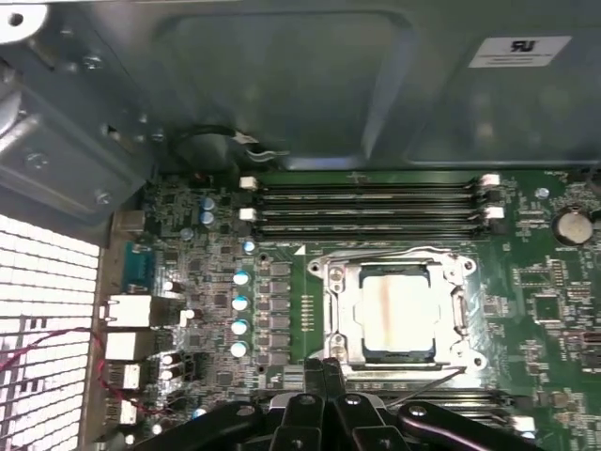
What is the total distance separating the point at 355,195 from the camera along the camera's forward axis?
23.8cm

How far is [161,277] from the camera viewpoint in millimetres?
231

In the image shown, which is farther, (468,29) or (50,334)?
(50,334)

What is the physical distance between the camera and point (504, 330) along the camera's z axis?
0.719 feet

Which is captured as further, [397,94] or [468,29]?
[397,94]

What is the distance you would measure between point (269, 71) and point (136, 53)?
0.166 ft

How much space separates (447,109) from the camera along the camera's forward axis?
17.6 centimetres

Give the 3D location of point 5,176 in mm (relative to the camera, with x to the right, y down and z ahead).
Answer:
(-102, -19, 127)

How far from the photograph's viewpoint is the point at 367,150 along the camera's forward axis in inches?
8.73

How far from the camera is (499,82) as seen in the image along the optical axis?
0.155 m

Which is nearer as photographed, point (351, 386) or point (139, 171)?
point (139, 171)

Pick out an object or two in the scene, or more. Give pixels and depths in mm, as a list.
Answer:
- cpu cover [342,316]: 217 mm

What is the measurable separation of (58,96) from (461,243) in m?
0.218

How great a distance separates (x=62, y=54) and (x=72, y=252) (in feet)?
0.306

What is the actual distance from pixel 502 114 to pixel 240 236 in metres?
0.152

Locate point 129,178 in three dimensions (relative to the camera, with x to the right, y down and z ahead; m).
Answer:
(-0.084, -0.025, 0.180)

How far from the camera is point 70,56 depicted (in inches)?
5.00

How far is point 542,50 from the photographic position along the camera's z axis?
135 mm
